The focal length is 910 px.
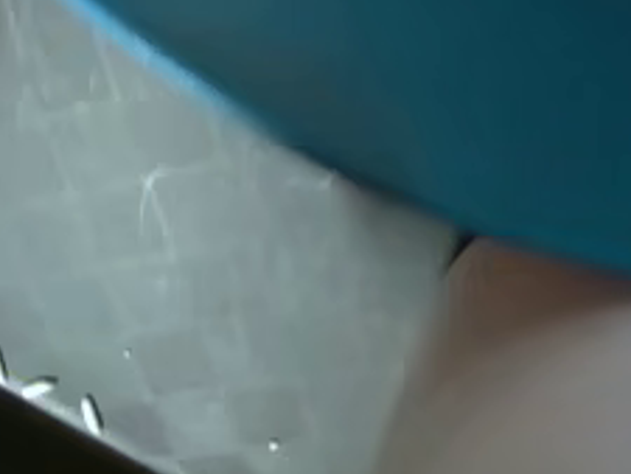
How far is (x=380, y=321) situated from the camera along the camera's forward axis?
0.455 ft

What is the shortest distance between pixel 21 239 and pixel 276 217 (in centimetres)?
4.1

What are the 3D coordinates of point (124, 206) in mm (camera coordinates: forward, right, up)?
(137, -29, 5)

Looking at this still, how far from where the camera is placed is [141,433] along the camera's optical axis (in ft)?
0.51

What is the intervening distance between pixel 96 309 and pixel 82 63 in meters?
0.04

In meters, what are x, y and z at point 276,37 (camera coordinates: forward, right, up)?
(0.095, -0.004, 0.021)

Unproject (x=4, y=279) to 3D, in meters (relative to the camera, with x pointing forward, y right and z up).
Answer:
(0.146, -0.050, -0.007)

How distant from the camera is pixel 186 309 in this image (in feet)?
0.47

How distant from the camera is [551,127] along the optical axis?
0.312ft

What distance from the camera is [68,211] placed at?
13.9 cm

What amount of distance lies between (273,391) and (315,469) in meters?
0.02

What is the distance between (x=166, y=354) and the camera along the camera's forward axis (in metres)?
0.15

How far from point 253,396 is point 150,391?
18mm

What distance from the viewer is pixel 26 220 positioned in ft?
0.46

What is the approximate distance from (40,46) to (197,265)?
0.129 feet

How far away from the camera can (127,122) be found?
0.13m

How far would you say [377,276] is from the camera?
13.6 centimetres

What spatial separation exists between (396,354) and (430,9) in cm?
5.7
